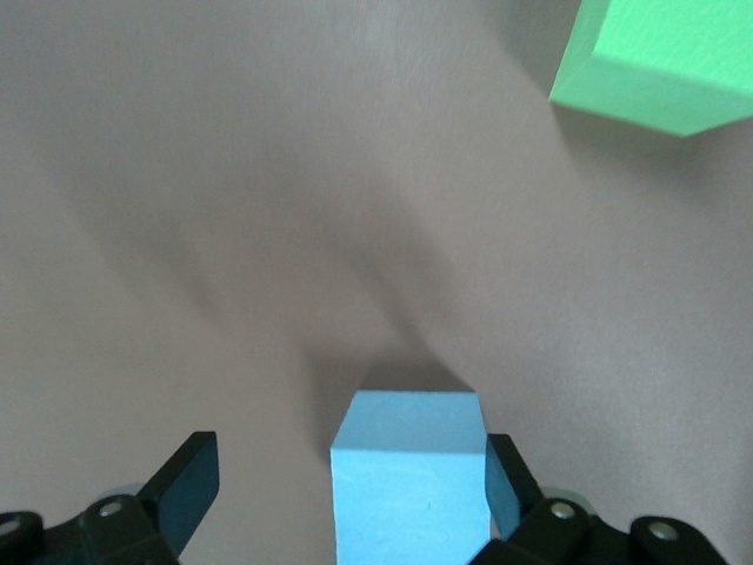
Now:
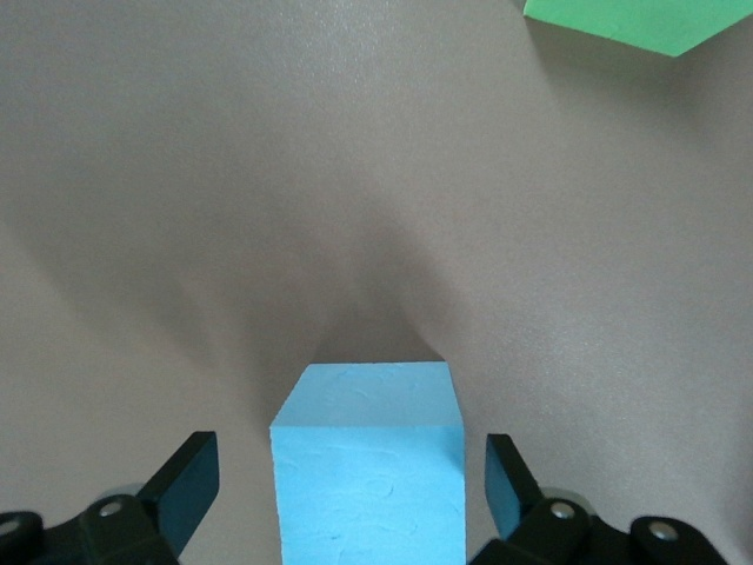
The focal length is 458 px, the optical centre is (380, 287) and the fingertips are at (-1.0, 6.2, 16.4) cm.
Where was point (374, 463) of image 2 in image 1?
[415, 482]
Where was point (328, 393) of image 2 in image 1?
[376, 420]
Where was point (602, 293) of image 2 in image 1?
[617, 338]
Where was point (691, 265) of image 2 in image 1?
[698, 315]
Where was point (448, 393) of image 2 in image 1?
[478, 423]
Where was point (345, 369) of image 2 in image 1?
[388, 396]
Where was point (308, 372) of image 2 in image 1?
[357, 398]
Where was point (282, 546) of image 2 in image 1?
[337, 547]
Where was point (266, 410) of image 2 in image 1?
[323, 432]
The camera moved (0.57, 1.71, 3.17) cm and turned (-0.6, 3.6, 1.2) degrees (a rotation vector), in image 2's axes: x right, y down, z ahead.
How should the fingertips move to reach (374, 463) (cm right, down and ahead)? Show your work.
In image 1: (415, 482)
Lens distortion: small
Corrected for the turn = (415, 482) rotated by (0.6, -3.6, -1.2) degrees = (390, 475)
Disparity in x = 390 - 374 = 16 px
Pixels from centre = 390 - 380 = 10 px
Depth = (focal length * move right - pixels from centre * move ahead) / disparity = (458 * 0.57 - 10 * 3.17) / 16 = (261.06 - 31.7) / 16 = 229.36 / 16 = 14.3 cm
Right of the camera = (x - centre x) * depth / focal length = (374 - 380) * 14.3 / 458 = -0.2 cm
Down from the camera = (y - centre y) * depth / focal length = (463 - 287) * 14.3 / 458 = 5.5 cm
From the fingertips = (right, down, depth) - fingertips = (-0.2, 5.5, 14.3) - (-1.0, 6.2, 16.4) = (0.8, -0.7, -2.1) cm
Between the fingers? yes
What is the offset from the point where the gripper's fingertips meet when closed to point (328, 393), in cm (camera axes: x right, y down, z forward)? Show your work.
In image 1: (376, 420)
Lens distortion: small
Corrected for the turn = (376, 420) rotated by (0.6, -3.6, -1.2) degrees = (350, 415)
Disparity in x = 350 - 328 = 22 px
Pixels from centre = 350 - 380 = -30 px
Depth = (focal length * move right - pixels from centre * move ahead) / disparity = (458 * 0.57 - (-30) * 3.17) / 22 = (261.06 - (-95.1)) / 22 = 356.16 / 22 = 16.2 cm
Right of the camera = (x - centre x) * depth / focal length = (328 - 380) * 16.2 / 458 = -1.8 cm
Down from the camera = (y - centre y) * depth / focal length = (393 - 287) * 16.2 / 458 = 3.7 cm
From the fingertips = (right, down, depth) - fingertips = (-1.8, 3.7, 16.2) - (-1.0, 6.2, 16.4) = (-0.8, -2.5, -0.2) cm
Between the fingers? no
